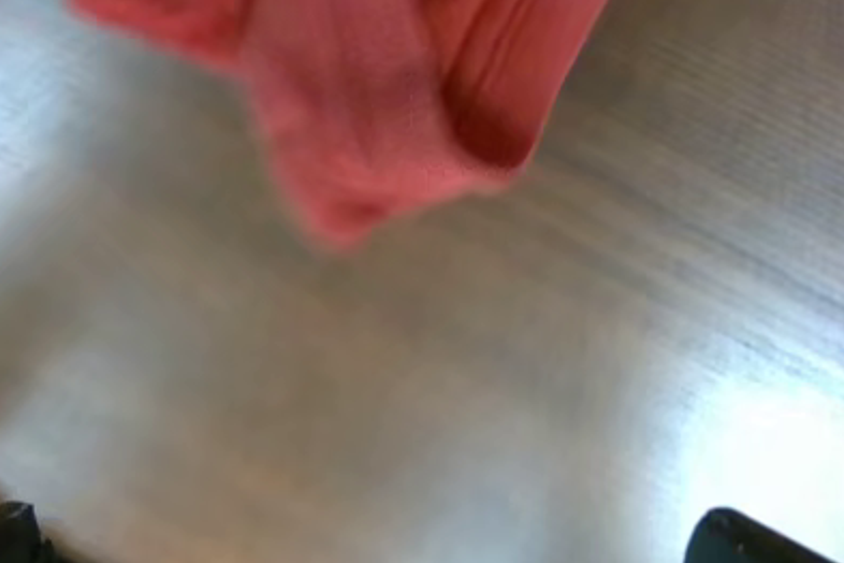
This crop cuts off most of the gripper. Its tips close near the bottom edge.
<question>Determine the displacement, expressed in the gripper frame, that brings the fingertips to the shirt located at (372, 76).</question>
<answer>right by 1 mm; up by 53 mm; forward by 60 mm</answer>
